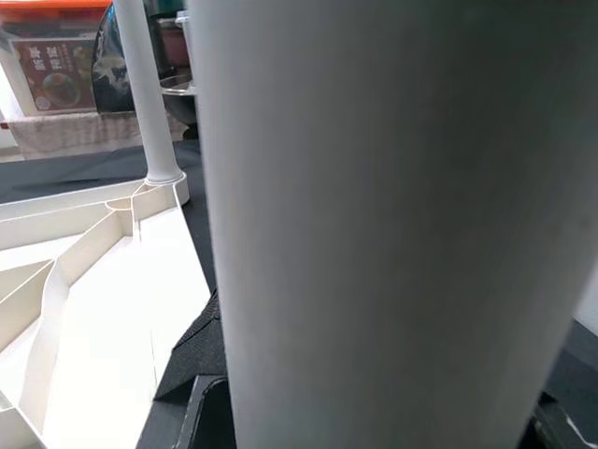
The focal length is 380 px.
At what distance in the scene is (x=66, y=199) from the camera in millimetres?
465

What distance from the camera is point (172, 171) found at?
485mm

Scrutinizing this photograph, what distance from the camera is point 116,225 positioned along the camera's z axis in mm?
419

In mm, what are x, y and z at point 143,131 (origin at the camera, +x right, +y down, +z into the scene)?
(-190, -103, 466)

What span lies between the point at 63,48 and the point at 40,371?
1076 millimetres

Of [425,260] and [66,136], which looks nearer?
[425,260]

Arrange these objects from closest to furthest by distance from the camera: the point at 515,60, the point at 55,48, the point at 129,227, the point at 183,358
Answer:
1. the point at 515,60
2. the point at 183,358
3. the point at 129,227
4. the point at 55,48

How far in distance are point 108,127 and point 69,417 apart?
102.4 cm

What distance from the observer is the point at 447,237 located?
4.3 centimetres

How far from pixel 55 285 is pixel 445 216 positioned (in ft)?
1.160

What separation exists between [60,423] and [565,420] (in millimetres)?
253

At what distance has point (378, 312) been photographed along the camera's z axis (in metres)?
0.047

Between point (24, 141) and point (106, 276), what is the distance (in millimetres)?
968

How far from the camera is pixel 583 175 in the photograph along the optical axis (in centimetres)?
4.2

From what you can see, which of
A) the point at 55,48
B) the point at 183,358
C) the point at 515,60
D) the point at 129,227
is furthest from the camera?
the point at 55,48

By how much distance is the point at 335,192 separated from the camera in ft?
0.142

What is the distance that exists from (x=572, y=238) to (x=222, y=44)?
0.157 ft

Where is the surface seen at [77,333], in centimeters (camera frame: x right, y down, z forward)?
(-16.7, 9.0, 28.5)

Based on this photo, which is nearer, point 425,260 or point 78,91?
point 425,260

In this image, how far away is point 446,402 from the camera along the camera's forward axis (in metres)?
0.053

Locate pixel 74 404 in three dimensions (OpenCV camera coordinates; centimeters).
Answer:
(-13.6, 11.5, 22.8)

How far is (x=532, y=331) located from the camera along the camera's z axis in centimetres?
5.1

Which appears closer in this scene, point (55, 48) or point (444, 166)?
point (444, 166)
